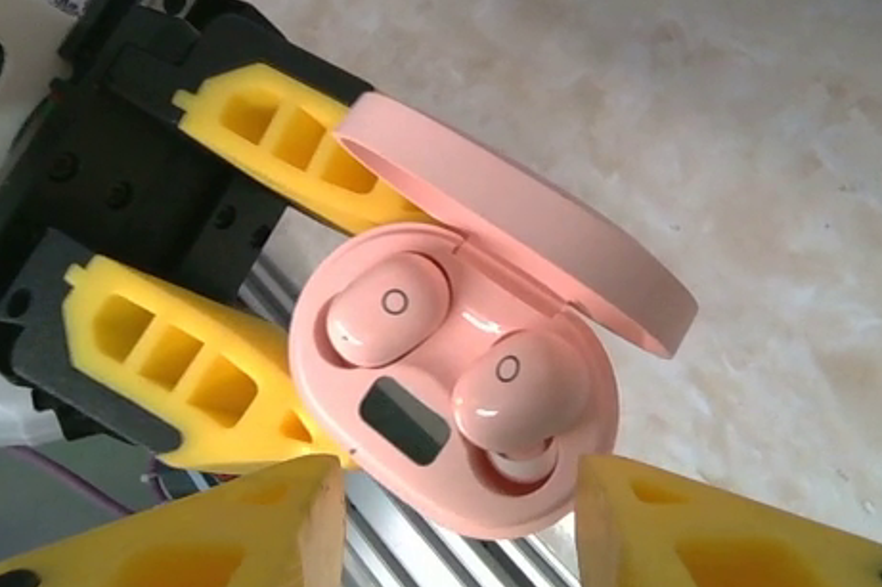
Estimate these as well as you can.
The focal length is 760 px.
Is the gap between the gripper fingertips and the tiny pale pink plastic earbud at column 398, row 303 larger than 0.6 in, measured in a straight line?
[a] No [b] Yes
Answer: b
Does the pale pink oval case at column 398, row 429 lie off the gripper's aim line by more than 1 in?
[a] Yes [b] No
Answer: b
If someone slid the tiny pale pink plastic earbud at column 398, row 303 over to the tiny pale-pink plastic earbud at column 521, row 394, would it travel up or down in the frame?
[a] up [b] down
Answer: b
